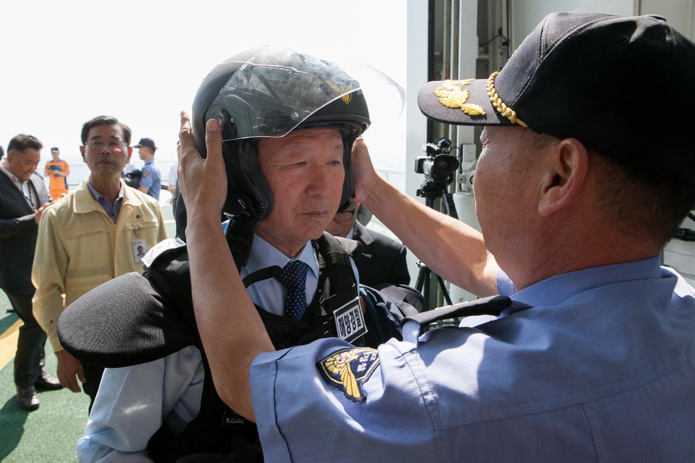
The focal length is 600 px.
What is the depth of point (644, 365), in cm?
85.7
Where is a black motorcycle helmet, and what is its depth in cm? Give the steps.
Pixel: (273, 114)
Edge pixels: (202, 156), (342, 71)
Span in pixels = sqrt((342 - 202)^2 + (156 - 71)^2) = 164 px
Actual span ≈ 29.3 cm
Depth = focal length * actual span / span in pixels = 600 * 29.3 / 164 = 107.2 cm
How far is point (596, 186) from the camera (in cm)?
90.6
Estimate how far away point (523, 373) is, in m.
0.854
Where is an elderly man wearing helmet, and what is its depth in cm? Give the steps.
Pixel: (267, 247)
Edge pixels: (131, 455), (336, 66)
Span in pixels = sqrt((336 - 131)^2 + (455 - 66)^2) = 440 px
Actual span ≈ 78.4 cm
Depth = focal length * actual span / span in pixels = 600 * 78.4 / 440 = 106.9 cm
